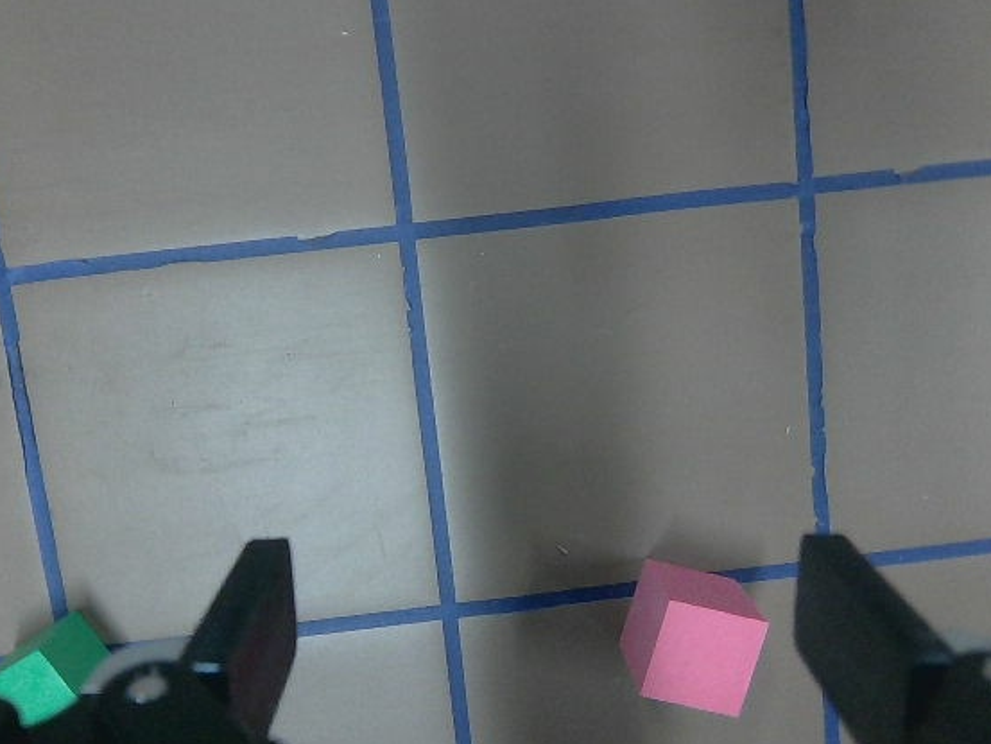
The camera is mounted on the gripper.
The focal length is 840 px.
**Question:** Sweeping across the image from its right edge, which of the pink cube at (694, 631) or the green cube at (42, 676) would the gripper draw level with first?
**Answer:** The pink cube.

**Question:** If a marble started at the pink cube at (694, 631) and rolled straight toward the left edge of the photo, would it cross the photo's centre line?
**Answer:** Yes.

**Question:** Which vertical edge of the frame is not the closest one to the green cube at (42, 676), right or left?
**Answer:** Right.

